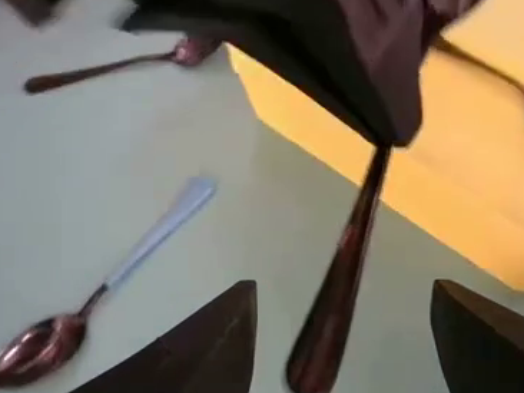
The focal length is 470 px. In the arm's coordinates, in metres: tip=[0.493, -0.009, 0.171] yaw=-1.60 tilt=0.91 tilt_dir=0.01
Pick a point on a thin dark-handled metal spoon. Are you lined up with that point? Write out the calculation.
Thin dark-handled metal spoon: at (340, 286)
Where the gripper would land, going straight down: (354, 330)
Gap right in the image ≈ -0.003 m
Gap up in the image ≈ 0.010 m
Image right, in the arm's axes = (cos(yaw), sin(yaw)) = (cos(-1.60), sin(-1.60)) = (-0.029, -1.000)
Image up, in the arm's axes = (-sin(yaw), cos(yaw)) = (1.000, -0.029)
Move = gap right × image right + gap up × image up = -0.003 × (-0.029, -1.000) + 0.010 × (1.000, -0.029) = (0.010, 0.003) m
New position = tip + move = (0.493, -0.009) + (0.010, 0.003) = (0.503, -0.006) m
Length of the move = √(0.010² + 0.003²) = 0.010 m
Lined up (within 0.02 m)? 0.010 < 0.02, so yes
